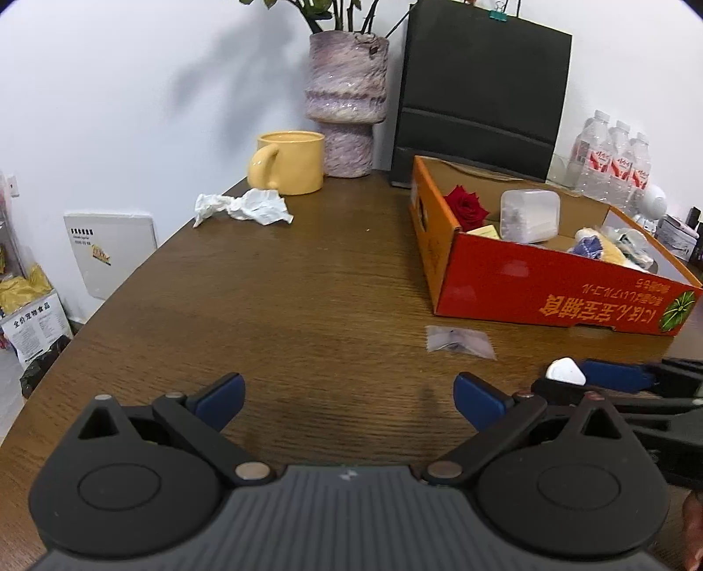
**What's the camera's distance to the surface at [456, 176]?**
Roughly 38.9 cm.

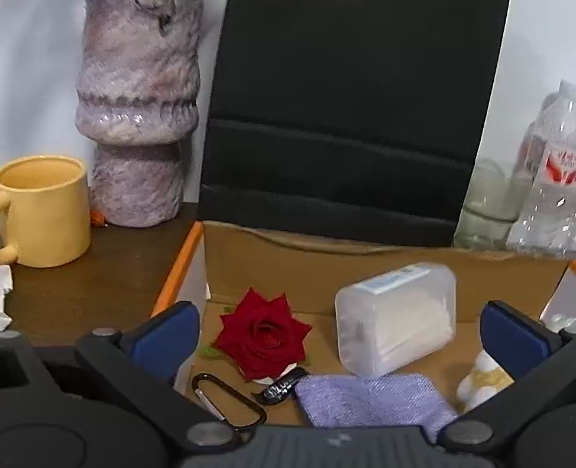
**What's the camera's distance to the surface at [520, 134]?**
Roughly 48.9 cm.

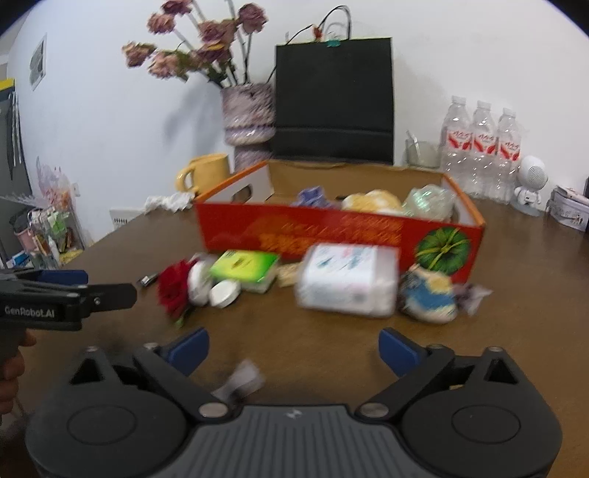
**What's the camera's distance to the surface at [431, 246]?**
Roughly 25.0 cm.

